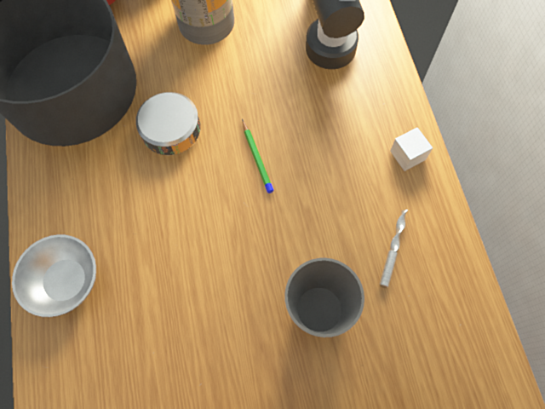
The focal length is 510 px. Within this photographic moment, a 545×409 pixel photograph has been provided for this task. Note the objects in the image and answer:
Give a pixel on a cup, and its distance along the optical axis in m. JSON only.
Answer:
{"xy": [324, 297], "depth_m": 0.626}

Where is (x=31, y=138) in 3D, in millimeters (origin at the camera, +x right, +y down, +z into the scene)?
(-339, -93, 711)

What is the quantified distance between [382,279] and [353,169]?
15.7cm

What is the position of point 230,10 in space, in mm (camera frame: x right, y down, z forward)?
(-62, -285, 747)

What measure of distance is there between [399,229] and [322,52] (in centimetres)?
27.5

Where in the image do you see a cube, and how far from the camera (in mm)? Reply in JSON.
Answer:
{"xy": [410, 149], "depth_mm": 663}

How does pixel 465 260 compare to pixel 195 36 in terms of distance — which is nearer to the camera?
pixel 465 260

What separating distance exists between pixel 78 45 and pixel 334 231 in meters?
0.48

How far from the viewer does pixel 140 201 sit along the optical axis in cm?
68.2

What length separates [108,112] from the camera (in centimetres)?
69.3

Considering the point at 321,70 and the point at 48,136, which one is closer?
the point at 48,136

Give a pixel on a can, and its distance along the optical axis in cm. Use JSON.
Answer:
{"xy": [168, 123], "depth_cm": 68.4}

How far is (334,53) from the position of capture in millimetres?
721

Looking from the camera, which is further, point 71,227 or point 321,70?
point 321,70

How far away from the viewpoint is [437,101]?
4.638 feet

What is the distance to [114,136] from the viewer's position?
71.9 centimetres

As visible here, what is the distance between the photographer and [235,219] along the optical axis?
67.0 centimetres

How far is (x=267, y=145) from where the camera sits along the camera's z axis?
70.9cm

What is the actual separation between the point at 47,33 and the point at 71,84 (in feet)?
0.31

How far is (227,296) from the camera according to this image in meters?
0.63
